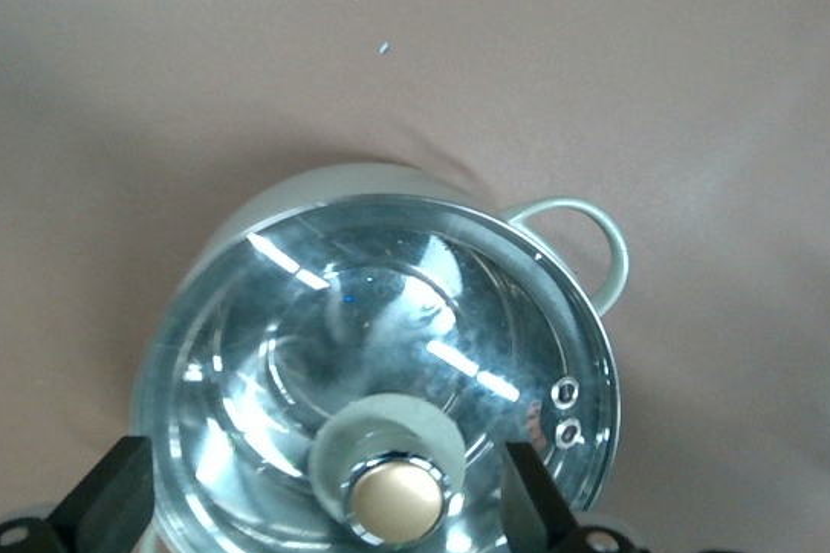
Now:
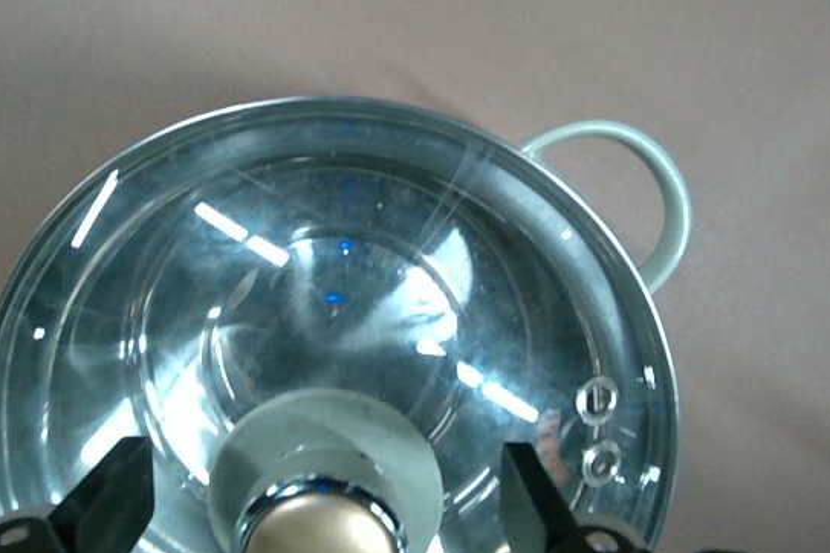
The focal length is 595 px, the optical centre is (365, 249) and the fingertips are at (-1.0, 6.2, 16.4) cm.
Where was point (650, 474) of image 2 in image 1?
[602, 434]
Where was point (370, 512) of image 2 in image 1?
[425, 471]
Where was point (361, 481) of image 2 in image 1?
[416, 452]
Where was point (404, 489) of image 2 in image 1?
[442, 455]
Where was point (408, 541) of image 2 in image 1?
[450, 487]
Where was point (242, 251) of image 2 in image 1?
[293, 282]
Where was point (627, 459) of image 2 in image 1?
[585, 427]
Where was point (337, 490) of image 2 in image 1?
[402, 459]
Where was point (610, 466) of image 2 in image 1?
[574, 434]
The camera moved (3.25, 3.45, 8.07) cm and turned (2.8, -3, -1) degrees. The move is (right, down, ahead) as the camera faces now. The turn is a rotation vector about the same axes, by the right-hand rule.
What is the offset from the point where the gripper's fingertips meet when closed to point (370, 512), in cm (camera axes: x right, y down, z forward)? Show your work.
Match in image 1: (425, 471)
Lens distortion: small
With the camera's turn undone = (425, 471) rotated by (-2.8, 3, 1) degrees = (454, 508)
Disparity in x = 454 − 370 = 84 px
Pixels from centre = 454 − 365 = 89 px
Depth = (focal length × move right − pixels from centre × move ahead) / disparity = (595 × 3.25 − 89 × 8.07) / 84 = (1933.75 − 718.23) / 84 = 1215.52 / 84 = 14.5 cm
Right of the camera = (x − centre x) × depth / focal length = (370 − 365) × 14.5 / 595 = 0.1 cm
Down from the camera = (y − centre y) × depth / focal length = (512 − 249) × 14.5 / 595 = 6.4 cm
From the fingertips = (right, down, depth) − fingertips = (0.1, 6.4, 14.5) − (-1.0, 6.2, 16.4) = (1.1, 0.2, -1.9) cm
Between the fingers? yes
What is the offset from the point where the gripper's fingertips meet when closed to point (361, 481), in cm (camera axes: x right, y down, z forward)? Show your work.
Match in image 1: (416, 452)
Lens distortion: small
With the camera's turn undone = (416, 452) rotated by (-2.8, 3, 1) degrees = (445, 487)
Disparity in x = 445 − 361 = 84 px
Pixels from centre = 445 − 365 = 80 px
Depth = (focal length × move right − pixels from centre × move ahead) / disparity = (595 × 3.25 − 80 × 8.07) / 84 = (1933.75 − 645.6) / 84 = 1288.15 / 84 = 15.3 cm
Right of the camera = (x − centre x) × depth / focal length = (361 − 365) × 15.3 / 595 = -0.1 cm
Down from the camera = (y − centre y) × depth / focal length = (481 − 249) × 15.3 / 595 = 6.0 cm
From the fingertips = (right, down, depth) − fingertips = (-0.1, 6.0, 15.3) − (-1.0, 6.2, 16.4) = (0.9, -0.2, -1.1) cm
Between the fingers? yes
